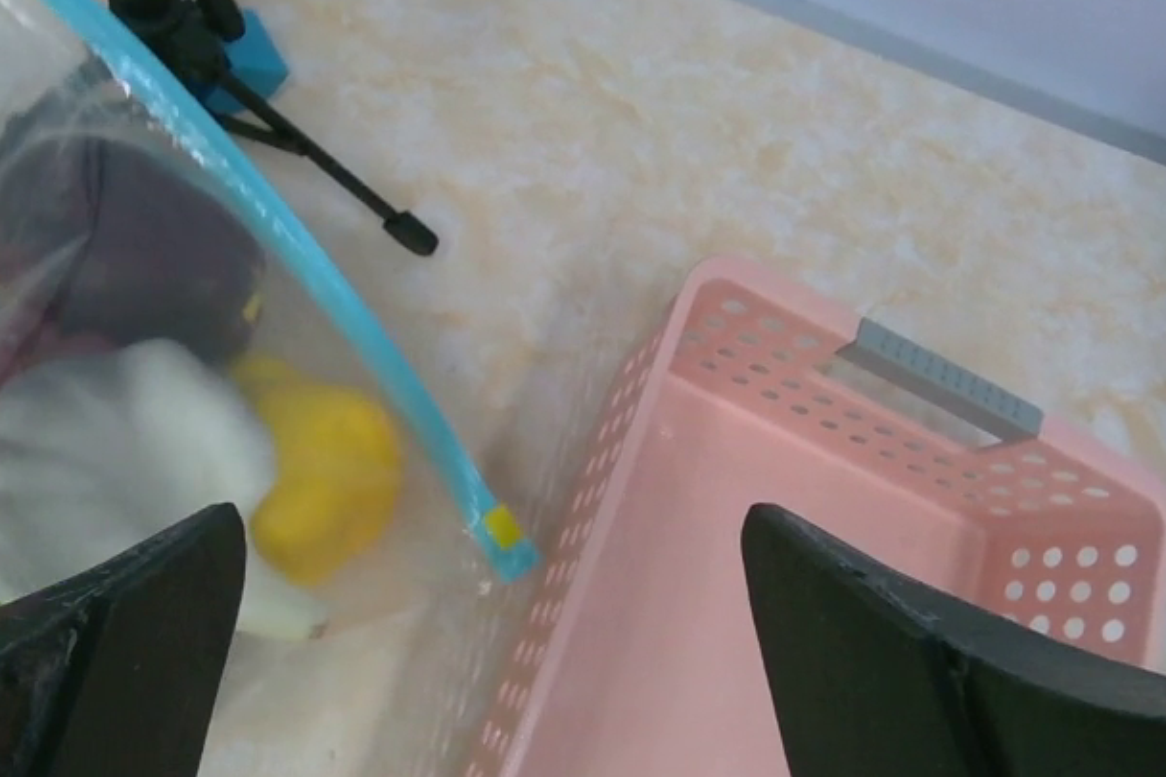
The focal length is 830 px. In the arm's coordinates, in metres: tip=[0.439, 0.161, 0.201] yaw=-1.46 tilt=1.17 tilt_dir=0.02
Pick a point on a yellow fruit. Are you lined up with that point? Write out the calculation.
Yellow fruit: pixel (321, 520)
Spot straight below the gripper: (397, 592)
Offset right in the picture ≈ -0.030 m
Offset up in the picture ≈ 0.019 m
Picture right, in the arm's axes = (cos(yaw), sin(yaw)) = (cos(-1.46), sin(-1.46)) = (0.111, -0.994)
Picture up, in the arm's axes = (-sin(yaw), cos(yaw)) = (0.994, 0.111)
Move = offset right * picture right + offset up * picture up = -0.030 * (0.111, -0.994) + 0.019 * (0.994, 0.111) = (0.016, 0.032) m
Goal = tip + move = (0.439, 0.161) + (0.016, 0.032) = (0.455, 0.193) m
Distance to move = sqrt(0.016^2 + 0.032^2) = 0.036 m
Lined up (within 0.02 m)? 0.036 >= 0.02, so no
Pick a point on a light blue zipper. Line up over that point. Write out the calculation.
Light blue zipper: pixel (275, 236)
Spot straight below the gripper: (397, 592)
Offset right in the picture ≈ -0.052 m
Offset up in the picture ≈ 0.111 m
Picture right, in the arm's axes = (cos(yaw), sin(yaw)) = (cos(-1.46), sin(-1.46)) = (0.111, -0.994)
Picture up, in the arm's axes = (-sin(yaw), cos(yaw)) = (0.994, 0.111)
Move = offset right * picture right + offset up * picture up = -0.052 * (0.111, -0.994) + 0.111 * (0.994, 0.111) = (0.105, 0.064) m
Goal = tip + move = (0.439, 0.161) + (0.105, 0.064) = (0.544, 0.225) m
Distance to move = sqrt(0.105^2 + 0.064^2) = 0.123 m
Lined up already (within 0.02 m)? 0.123 >= 0.02, so no
